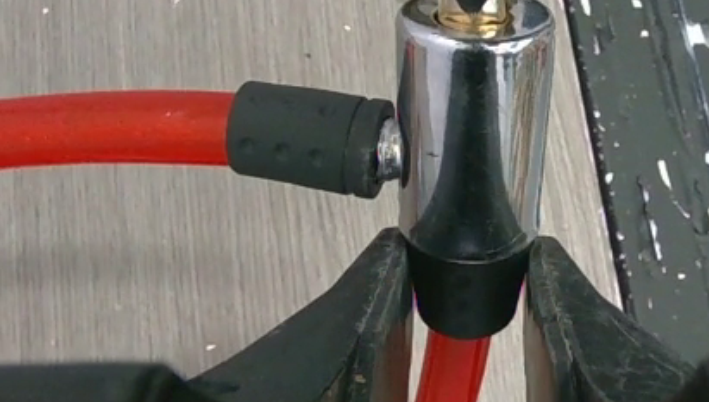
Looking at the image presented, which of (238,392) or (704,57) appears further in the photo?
(704,57)

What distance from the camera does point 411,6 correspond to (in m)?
0.110

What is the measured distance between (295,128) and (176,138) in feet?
0.073

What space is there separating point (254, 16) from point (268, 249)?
0.101 metres

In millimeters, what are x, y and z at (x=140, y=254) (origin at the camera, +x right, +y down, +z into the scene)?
(-79, 20, 300)

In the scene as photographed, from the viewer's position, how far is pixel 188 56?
319 mm

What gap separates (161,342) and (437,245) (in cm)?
19.7

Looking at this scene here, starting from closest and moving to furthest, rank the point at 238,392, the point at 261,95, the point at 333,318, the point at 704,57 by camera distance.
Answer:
1. the point at 238,392
2. the point at 333,318
3. the point at 261,95
4. the point at 704,57

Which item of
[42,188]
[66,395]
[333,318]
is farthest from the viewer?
[42,188]

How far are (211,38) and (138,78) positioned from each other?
0.033 metres

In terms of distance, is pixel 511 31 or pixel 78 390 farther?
pixel 511 31

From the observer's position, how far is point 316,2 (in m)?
0.332

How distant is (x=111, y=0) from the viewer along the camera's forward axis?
1.050 feet

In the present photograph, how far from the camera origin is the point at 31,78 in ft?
1.015

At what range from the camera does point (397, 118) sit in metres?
0.118

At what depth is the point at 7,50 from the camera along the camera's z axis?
31.0 cm

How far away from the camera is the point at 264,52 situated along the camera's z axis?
0.324 meters

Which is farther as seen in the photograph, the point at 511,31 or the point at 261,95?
the point at 261,95

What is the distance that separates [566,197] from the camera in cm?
32.8

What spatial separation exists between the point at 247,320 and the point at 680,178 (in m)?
0.206

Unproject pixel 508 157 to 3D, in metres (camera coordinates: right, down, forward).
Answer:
(0.024, -0.007, 0.112)

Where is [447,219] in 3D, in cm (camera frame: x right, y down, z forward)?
(1.5, 0.3, 11.8)
